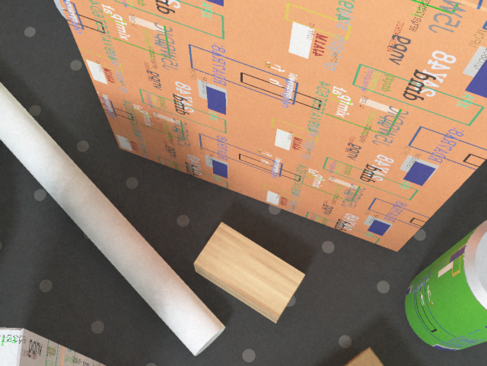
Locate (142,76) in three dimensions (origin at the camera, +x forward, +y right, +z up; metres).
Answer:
(0.370, -0.050, 0.052)

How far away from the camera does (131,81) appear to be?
0.382m

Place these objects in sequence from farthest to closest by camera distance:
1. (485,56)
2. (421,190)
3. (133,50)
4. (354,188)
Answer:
(354,188) → (421,190) → (133,50) → (485,56)

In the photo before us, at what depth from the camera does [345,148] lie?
1.174 feet

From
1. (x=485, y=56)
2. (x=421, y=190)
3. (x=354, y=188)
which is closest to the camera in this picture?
(x=485, y=56)

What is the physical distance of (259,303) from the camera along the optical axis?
0.446 meters

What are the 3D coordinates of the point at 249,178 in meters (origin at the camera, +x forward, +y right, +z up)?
(0.456, 0.004, 0.003)

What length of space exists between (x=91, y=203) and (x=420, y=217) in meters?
0.198

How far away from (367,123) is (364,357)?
0.543ft

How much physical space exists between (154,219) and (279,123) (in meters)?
0.157

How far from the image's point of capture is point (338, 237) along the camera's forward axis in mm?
485

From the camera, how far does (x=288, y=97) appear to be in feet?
1.082

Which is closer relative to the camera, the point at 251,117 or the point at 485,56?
the point at 485,56

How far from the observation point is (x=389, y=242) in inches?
18.52

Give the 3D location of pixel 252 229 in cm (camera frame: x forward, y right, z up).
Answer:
(48.6, 0.6, -3.0)

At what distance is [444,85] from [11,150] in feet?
1.016

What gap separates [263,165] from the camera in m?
0.424

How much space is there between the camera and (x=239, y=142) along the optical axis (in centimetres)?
40.4

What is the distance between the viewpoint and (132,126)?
44.7 cm

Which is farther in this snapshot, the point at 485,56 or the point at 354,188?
the point at 354,188

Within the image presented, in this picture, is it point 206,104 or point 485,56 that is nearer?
point 485,56

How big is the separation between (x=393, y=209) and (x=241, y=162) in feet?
0.297

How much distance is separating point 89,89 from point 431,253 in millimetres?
254
